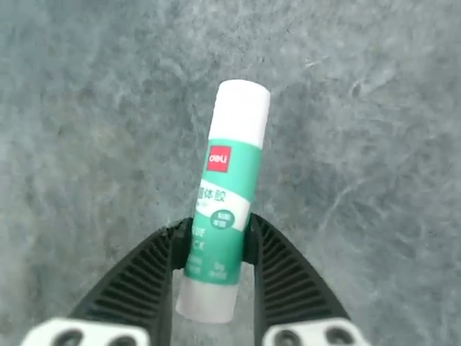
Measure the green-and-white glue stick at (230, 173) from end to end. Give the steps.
Physical span ≈ 9.3 cm
Edges: (202, 321), (248, 81)
Apparent span = √((248 - 202)² + (321 - 81)²) = 244 px
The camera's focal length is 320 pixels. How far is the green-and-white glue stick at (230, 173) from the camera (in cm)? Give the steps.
Distance from the camera = focal length · physical span / apparent span = 320 · 9.3 / 244 = 12.2 cm
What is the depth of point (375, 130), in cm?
18.1
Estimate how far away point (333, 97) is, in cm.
18.0
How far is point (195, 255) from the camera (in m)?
0.121
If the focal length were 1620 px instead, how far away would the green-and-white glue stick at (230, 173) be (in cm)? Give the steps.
Distance from the camera = focal length · physical span / apparent span = 1620 · 9.3 / 244 = 61.7 cm
